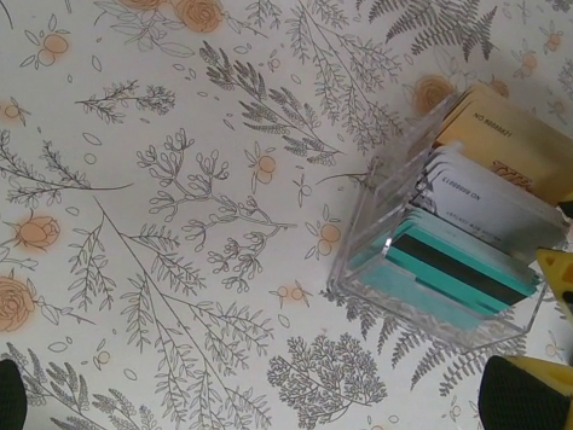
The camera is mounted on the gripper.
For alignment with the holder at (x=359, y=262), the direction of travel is right.
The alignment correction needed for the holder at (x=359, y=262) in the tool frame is 6.3 cm to the right and 6.9 cm down.
